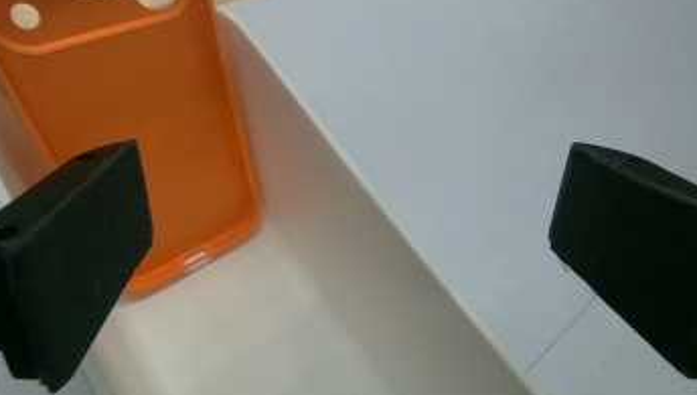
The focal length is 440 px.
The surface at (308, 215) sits 18.7 cm from the camera.
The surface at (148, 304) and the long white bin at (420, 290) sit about 12.7 cm from each other.
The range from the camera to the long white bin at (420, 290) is 14.6 cm.
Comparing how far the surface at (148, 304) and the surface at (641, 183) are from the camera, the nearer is the surface at (641, 183).
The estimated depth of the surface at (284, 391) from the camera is 19.2 cm.
